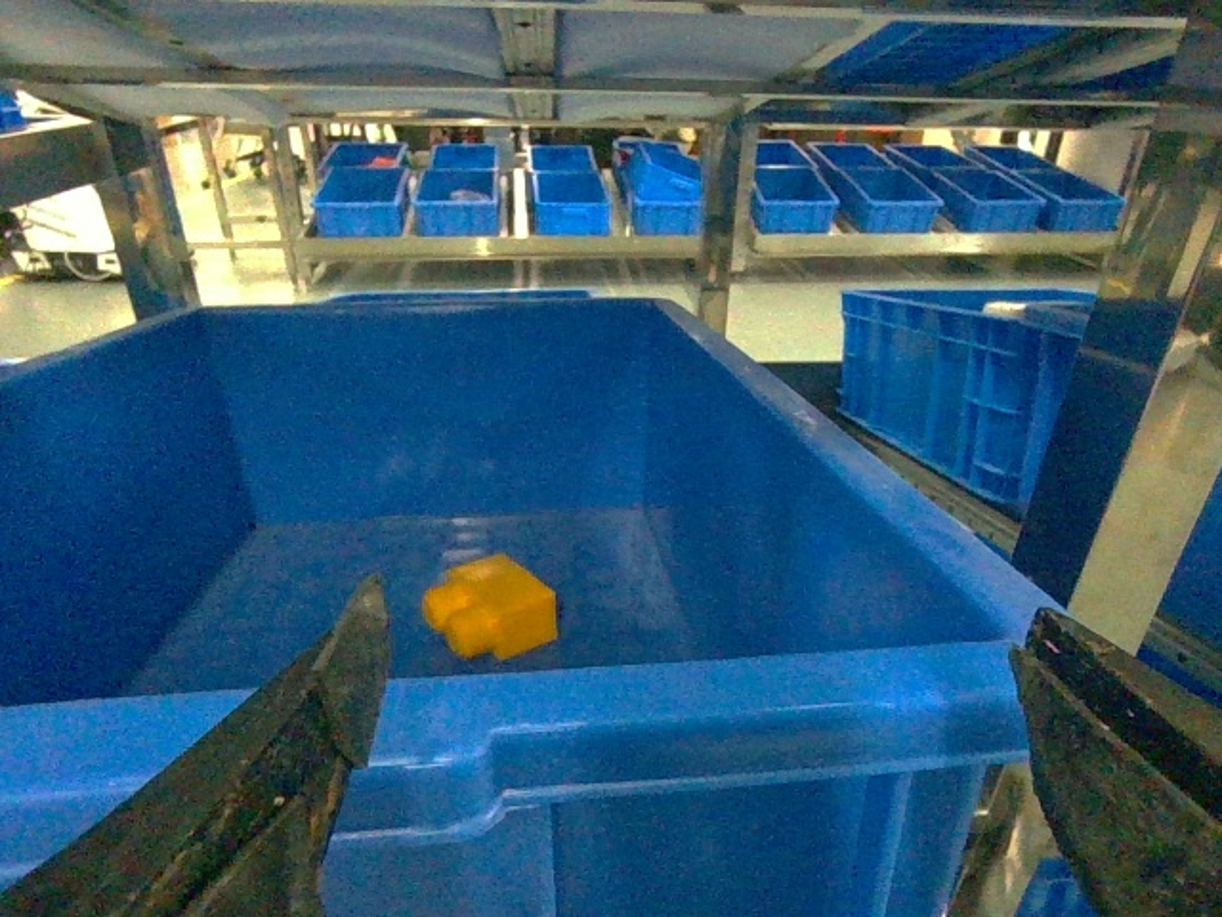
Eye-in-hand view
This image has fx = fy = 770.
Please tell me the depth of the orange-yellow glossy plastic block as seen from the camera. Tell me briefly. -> Estimated at 41.8 cm.
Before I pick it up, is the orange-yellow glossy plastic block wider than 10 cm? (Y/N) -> N
